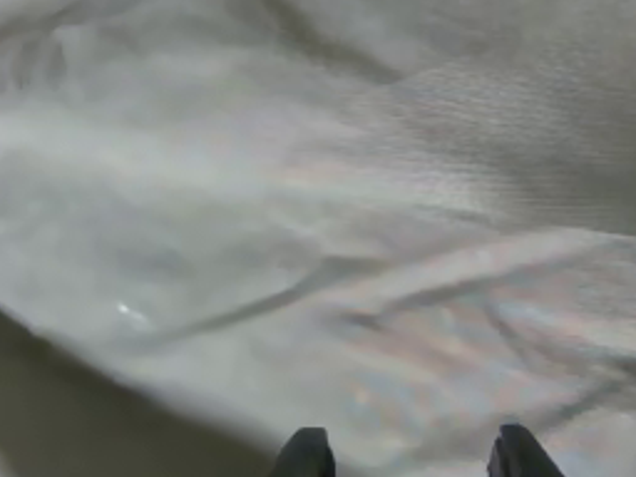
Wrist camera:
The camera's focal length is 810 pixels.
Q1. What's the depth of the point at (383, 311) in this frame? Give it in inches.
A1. 6.7

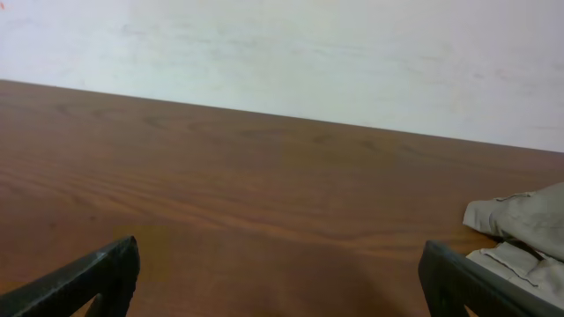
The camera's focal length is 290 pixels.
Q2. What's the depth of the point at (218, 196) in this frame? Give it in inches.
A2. 14.7

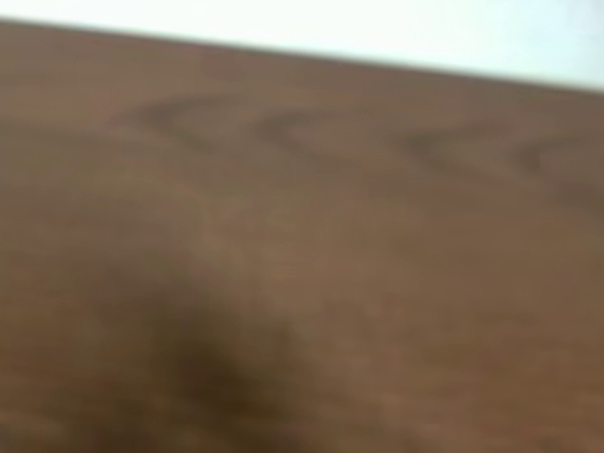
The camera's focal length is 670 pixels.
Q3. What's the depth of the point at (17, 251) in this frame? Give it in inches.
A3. 15.6

